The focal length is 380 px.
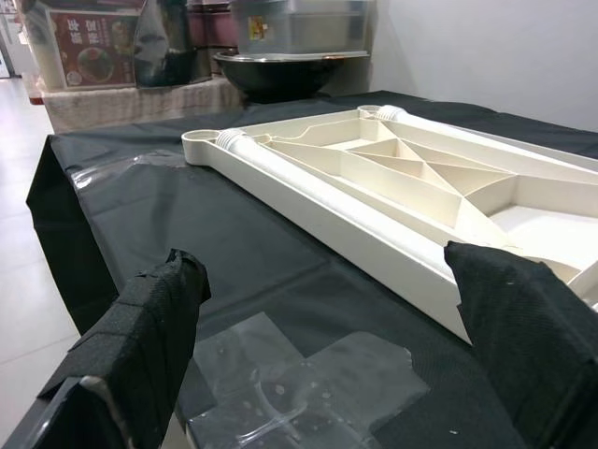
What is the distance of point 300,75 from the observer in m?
0.994

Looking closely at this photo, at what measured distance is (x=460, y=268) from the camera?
3.73 inches

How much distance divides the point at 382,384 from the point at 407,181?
0.244 m

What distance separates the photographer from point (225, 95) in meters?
1.249

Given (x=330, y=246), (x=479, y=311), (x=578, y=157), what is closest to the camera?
(x=479, y=311)

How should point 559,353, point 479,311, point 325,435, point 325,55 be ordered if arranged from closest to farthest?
point 559,353 → point 479,311 → point 325,435 → point 325,55

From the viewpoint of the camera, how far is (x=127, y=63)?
3.556ft

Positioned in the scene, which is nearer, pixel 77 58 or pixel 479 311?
pixel 479 311

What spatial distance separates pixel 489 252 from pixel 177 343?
0.074 meters

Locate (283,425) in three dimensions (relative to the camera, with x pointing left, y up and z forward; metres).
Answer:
(0.012, -0.106, 0.199)

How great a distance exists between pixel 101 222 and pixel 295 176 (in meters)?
0.205

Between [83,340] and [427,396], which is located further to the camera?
[427,396]

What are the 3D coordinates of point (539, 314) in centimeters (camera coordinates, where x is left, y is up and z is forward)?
(-4.3, -1.7, 7.0)

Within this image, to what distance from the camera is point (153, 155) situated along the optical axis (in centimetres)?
54.6

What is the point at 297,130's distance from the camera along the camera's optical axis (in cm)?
60.2

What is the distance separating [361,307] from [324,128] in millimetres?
380

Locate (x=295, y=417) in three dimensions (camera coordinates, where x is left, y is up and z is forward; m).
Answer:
(0.006, -0.104, 0.202)

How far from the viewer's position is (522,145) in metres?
0.517

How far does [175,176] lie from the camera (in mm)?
490

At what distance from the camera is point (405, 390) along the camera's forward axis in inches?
8.52

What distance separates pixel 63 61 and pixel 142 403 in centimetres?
122.3

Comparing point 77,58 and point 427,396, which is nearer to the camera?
point 427,396

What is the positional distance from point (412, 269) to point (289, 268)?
0.102 meters
